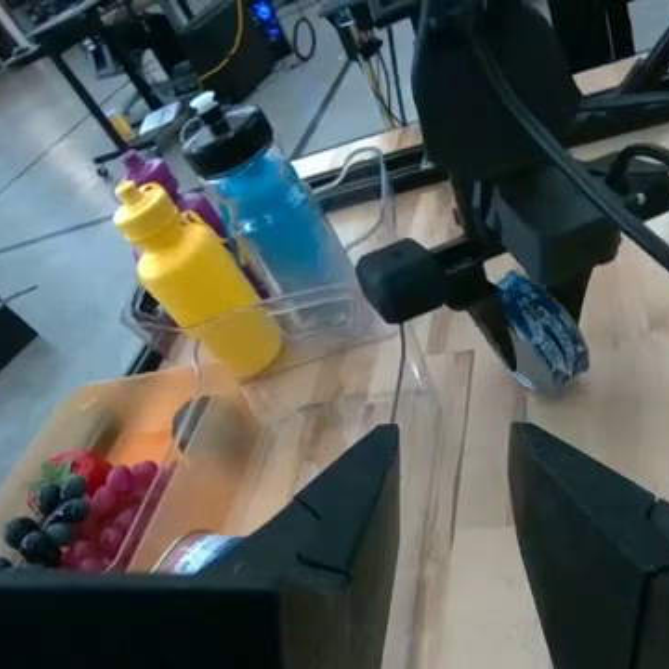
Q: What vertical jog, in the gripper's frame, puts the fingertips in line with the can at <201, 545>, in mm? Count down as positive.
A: +168
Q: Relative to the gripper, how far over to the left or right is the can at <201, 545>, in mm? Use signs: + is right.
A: -124
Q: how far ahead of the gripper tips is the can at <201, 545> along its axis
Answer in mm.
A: 180
